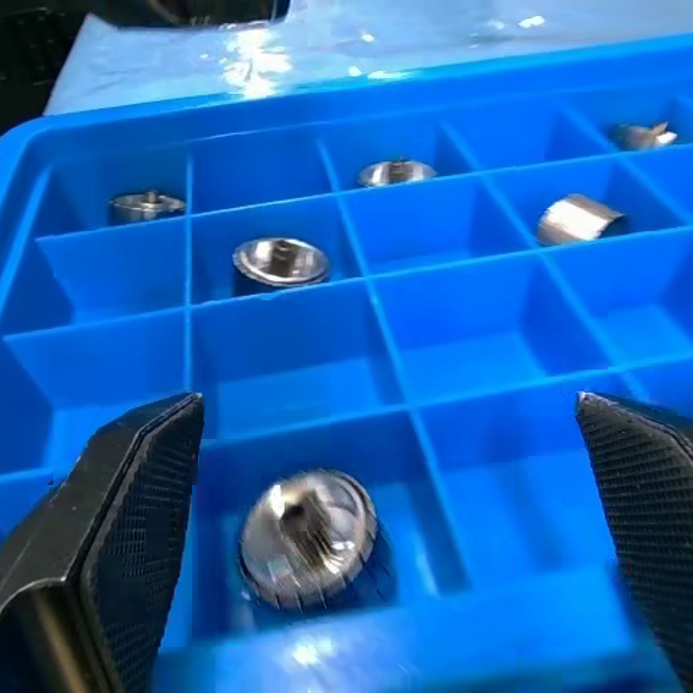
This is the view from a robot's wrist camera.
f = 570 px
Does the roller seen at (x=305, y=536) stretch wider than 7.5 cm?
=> Nope.
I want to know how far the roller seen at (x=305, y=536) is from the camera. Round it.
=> 5 in.
